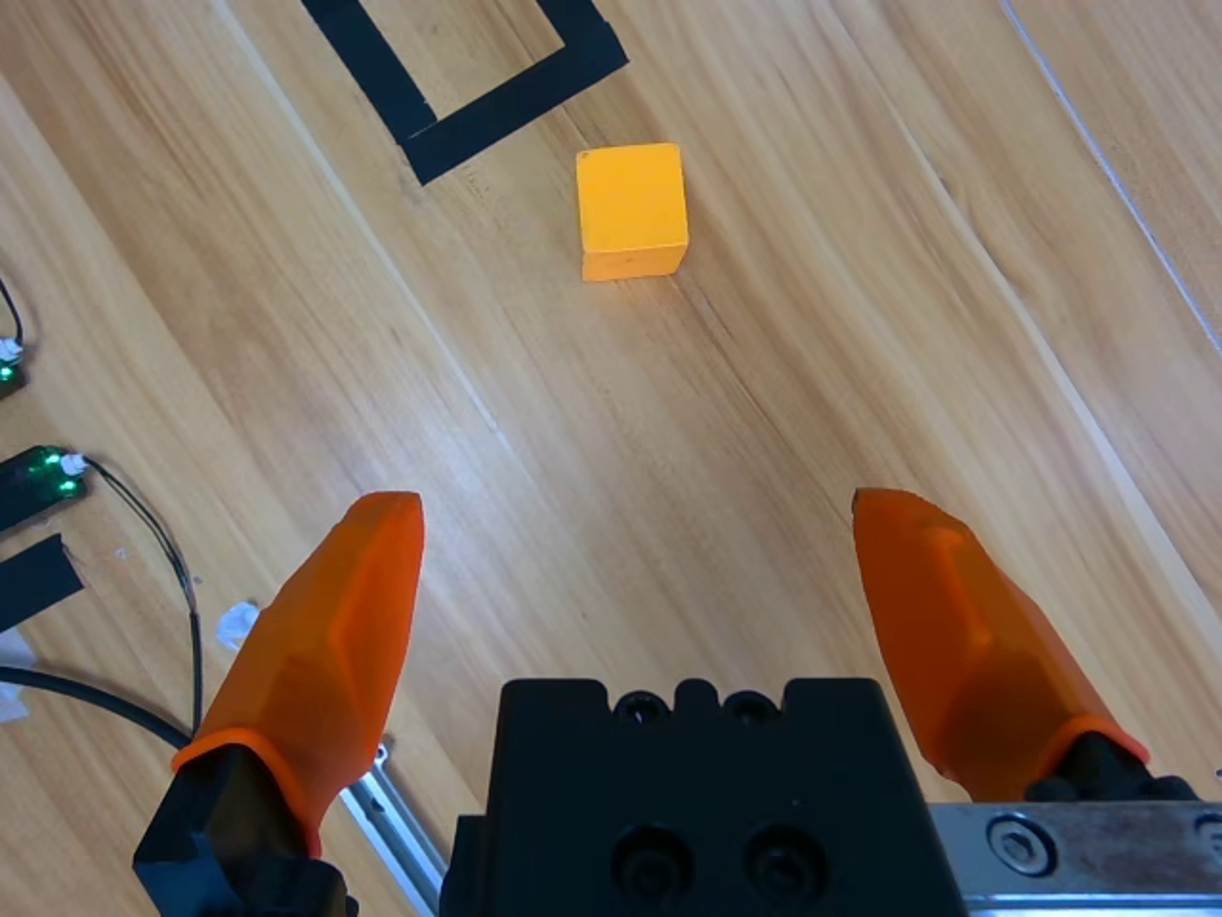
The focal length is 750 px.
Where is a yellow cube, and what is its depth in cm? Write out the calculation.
Location: (631, 186)
Edges: (627, 148), (637, 275)
Size in the image = √((637 - 627)² + (275 - 148)²) = 127 px
Real size ≈ 4.8 cm
Distance = focal length · real size / size in the image = 750 · 4.8 / 127 = 28.3 cm
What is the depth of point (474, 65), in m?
0.31
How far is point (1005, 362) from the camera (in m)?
0.32
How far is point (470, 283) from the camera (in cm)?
31.1
